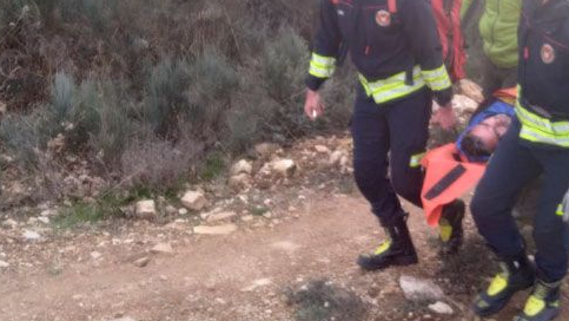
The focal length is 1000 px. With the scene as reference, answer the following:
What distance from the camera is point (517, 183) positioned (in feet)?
14.5

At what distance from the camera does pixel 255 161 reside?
21.0 ft

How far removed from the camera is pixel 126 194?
19.4ft

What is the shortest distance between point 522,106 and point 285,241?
1.73m

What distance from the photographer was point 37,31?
23.0 feet

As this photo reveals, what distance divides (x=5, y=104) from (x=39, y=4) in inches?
37.1

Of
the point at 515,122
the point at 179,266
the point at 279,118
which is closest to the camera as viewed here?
the point at 515,122

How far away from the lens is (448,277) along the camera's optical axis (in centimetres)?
503

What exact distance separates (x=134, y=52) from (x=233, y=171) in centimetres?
140

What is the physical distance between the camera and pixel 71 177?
5979mm

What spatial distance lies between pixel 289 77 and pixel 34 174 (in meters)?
1.81

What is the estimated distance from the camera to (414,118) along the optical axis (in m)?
4.67

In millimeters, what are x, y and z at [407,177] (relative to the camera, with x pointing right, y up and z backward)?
(584, -81, -4753)

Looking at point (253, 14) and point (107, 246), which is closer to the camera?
point (107, 246)

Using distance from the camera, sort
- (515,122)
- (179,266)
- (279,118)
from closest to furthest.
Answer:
(515,122) → (179,266) → (279,118)

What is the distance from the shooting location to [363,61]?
4.65m

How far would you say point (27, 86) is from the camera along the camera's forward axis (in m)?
6.81

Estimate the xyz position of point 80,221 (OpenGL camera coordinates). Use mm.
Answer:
(-1093, -334, -5712)

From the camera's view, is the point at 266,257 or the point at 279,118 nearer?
the point at 266,257

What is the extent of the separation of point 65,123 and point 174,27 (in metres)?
1.43

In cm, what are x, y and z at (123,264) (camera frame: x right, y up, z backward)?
(-81, -53, -528)

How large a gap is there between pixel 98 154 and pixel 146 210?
23.2 inches

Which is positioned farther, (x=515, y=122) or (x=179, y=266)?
(x=179, y=266)
